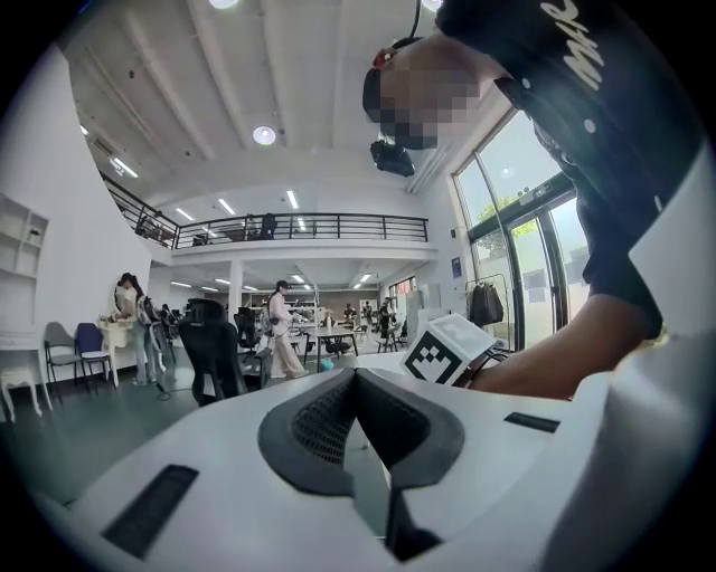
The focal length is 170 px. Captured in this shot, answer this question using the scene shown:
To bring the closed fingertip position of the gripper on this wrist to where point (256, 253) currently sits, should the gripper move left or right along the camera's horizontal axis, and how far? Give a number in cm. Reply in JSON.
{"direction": "left", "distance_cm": 246.4}

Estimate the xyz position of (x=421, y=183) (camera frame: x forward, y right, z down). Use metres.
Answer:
(4.455, 2.040, -3.115)

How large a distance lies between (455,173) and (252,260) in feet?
19.265

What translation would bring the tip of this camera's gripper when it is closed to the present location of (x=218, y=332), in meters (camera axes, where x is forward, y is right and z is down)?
(0.770, -0.857, 0.238)

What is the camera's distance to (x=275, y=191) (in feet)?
17.843

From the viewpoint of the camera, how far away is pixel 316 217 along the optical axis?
14.825ft

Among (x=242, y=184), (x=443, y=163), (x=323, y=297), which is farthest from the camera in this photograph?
(x=323, y=297)

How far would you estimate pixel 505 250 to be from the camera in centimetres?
256.6

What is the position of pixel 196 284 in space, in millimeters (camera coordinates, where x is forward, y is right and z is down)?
(5740, -6792, -88)

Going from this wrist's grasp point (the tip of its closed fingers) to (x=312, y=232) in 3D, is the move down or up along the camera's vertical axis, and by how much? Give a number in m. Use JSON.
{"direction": "up", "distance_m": 1.469}

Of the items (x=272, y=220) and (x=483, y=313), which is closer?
(x=483, y=313)

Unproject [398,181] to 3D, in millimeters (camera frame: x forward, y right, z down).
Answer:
(4788, 1437, -3353)

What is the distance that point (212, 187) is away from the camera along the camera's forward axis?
4.171m

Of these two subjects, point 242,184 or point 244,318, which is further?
point 242,184

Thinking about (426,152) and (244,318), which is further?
(426,152)

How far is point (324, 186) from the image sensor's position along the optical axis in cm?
461.3

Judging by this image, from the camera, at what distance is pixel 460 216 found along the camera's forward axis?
353.1 centimetres

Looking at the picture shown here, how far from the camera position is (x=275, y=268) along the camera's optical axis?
524.1cm

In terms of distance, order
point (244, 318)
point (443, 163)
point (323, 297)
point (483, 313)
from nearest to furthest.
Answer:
point (483, 313) → point (244, 318) → point (443, 163) → point (323, 297)

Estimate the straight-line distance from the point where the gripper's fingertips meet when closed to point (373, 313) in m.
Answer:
6.959

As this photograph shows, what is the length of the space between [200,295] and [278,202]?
533.5 cm

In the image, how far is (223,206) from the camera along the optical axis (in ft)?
18.128

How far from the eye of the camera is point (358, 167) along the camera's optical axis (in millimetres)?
4658

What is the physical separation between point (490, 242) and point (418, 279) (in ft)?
9.044

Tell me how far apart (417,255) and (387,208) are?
171.4 centimetres

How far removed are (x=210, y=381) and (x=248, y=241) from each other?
3886 mm

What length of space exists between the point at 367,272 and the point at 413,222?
7.629 feet
